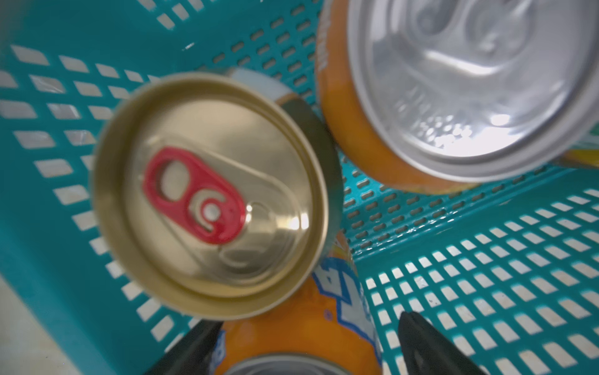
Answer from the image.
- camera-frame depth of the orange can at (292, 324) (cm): 6.3
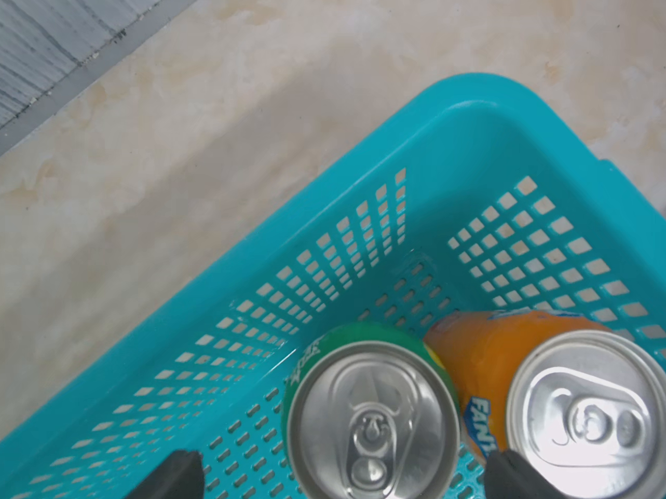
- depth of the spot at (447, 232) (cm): 20.0
